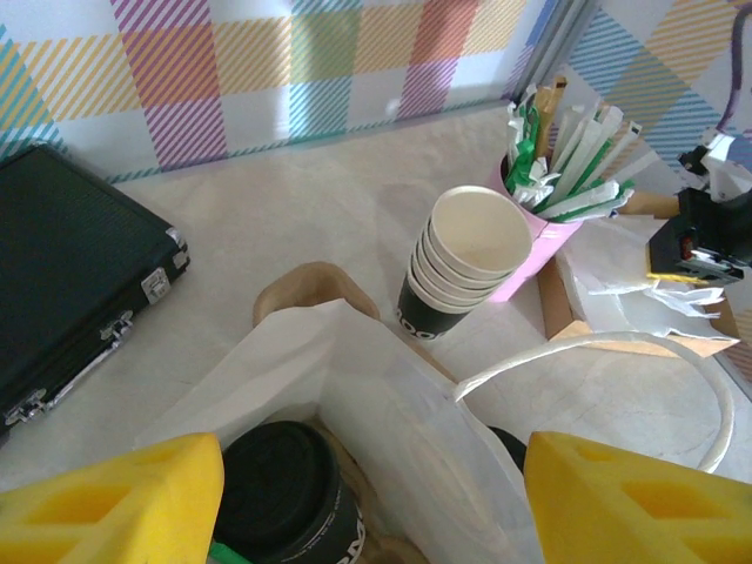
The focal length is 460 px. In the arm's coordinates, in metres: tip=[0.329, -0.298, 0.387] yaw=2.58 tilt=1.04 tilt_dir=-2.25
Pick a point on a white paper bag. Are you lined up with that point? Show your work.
White paper bag: at (444, 478)
Where the gripper would land, going straight down: (298, 539)
Offset right in the picture: about 0.082 m
Offset up in the picture: about 0.030 m
Picture right, in the arm's axes = (cos(yaw), sin(yaw)) = (cos(2.58), sin(2.58)) = (-0.846, 0.533)
Picture up, in the arm's axes = (-sin(yaw), cos(yaw)) = (-0.533, -0.846)
Move = offset right * picture right + offset up * picture up = 0.082 * (-0.846, 0.533) + 0.030 * (-0.533, -0.846) = (-0.085, 0.018) m
Goal = tip + move = (0.329, -0.298) + (-0.085, 0.018) = (0.244, -0.280) m
Distance to move = sqrt((-0.085)^2 + 0.018^2) = 0.087 m
Lined up (within 0.02 m)? 0.087 >= 0.02, so no
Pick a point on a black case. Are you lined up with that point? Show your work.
Black case: at (87, 257)
Where the gripper would land, going straight down: (298, 539)
Offset right in the picture: about -0.208 m
Offset up in the picture: about 0.231 m
Picture right, in the arm's axes = (cos(yaw), sin(yaw)) = (cos(2.58), sin(2.58)) = (-0.846, 0.533)
Picture up, in the arm's axes = (-sin(yaw), cos(yaw)) = (-0.533, -0.846)
Move = offset right * picture right + offset up * picture up = -0.208 * (-0.846, 0.533) + 0.231 * (-0.533, -0.846) = (0.053, -0.306) m
Goal = tip + move = (0.329, -0.298) + (0.053, -0.306) = (0.382, -0.604) m
Distance to move = sqrt(0.053^2 + (-0.306)^2) = 0.311 m
Lined up (within 0.02 m)? 0.311 >= 0.02, so no
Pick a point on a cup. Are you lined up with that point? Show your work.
Cup: at (478, 234)
Where the gripper would land, going straight down: (298, 539)
Offset right in the picture: about 0.136 m
Offset up in the picture: about 0.234 m
Picture right, in the arm's axes = (cos(yaw), sin(yaw)) = (cos(2.58), sin(2.58)) = (-0.846, 0.533)
Picture up, in the arm's axes = (-sin(yaw), cos(yaw)) = (-0.533, -0.846)
Move = offset right * picture right + offset up * picture up = 0.136 * (-0.846, 0.533) + 0.234 * (-0.533, -0.846) = (-0.240, -0.125) m
Goal = tip + move = (0.329, -0.298) + (-0.240, -0.125) = (0.089, -0.423) m
Distance to move = sqrt((-0.240)^2 + (-0.125)^2) = 0.271 m
Lined up (within 0.02 m)? 0.271 >= 0.02, so no
